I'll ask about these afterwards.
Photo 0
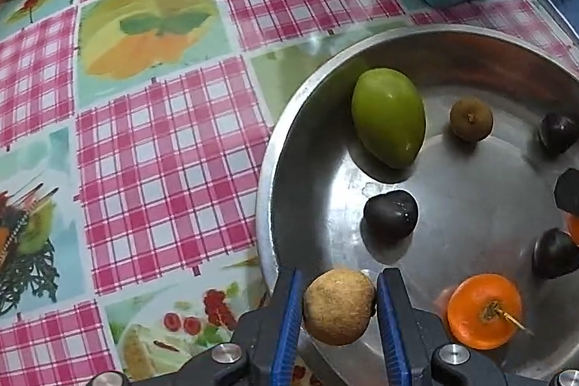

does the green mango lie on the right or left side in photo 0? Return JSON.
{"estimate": "right"}

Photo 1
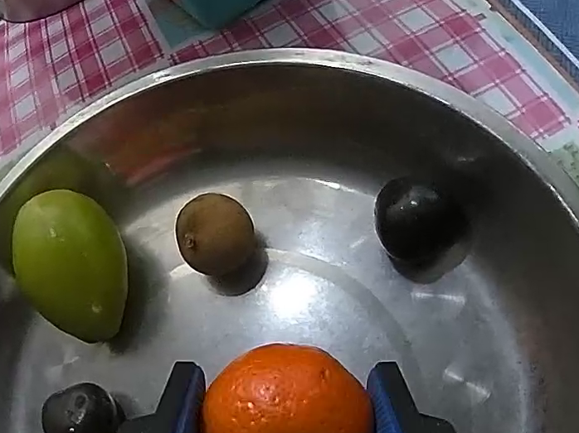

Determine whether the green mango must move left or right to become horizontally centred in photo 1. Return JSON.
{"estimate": "right"}

